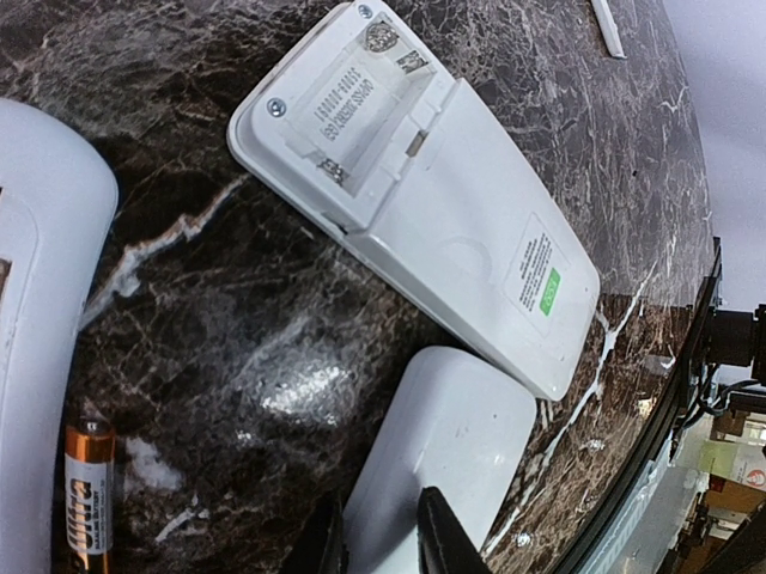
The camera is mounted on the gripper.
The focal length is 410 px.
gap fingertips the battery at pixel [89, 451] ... 68 millimeters.
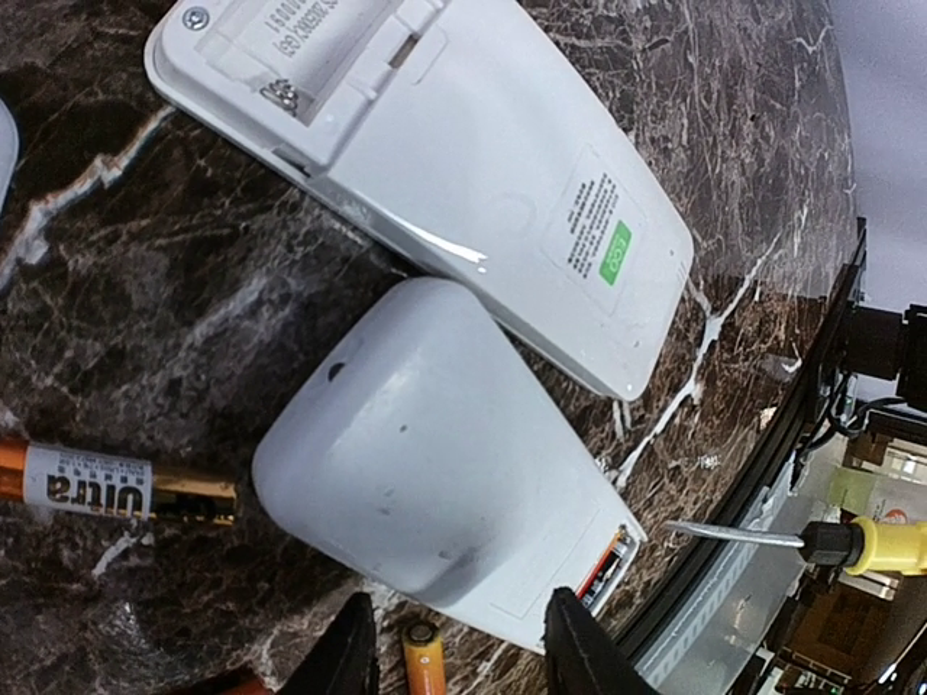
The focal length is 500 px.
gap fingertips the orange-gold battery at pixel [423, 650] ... 30 millimeters.
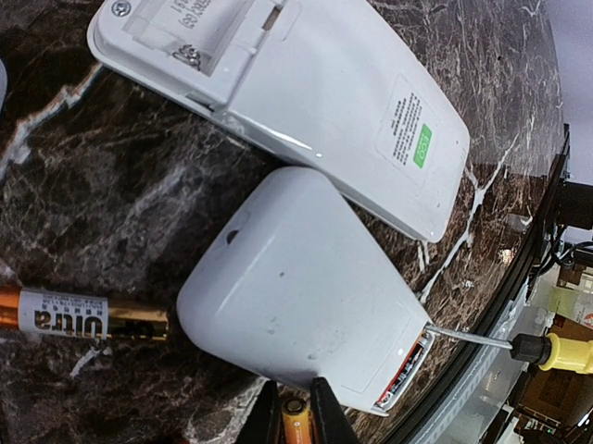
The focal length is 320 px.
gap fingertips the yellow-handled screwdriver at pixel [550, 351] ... 121 millimeters.
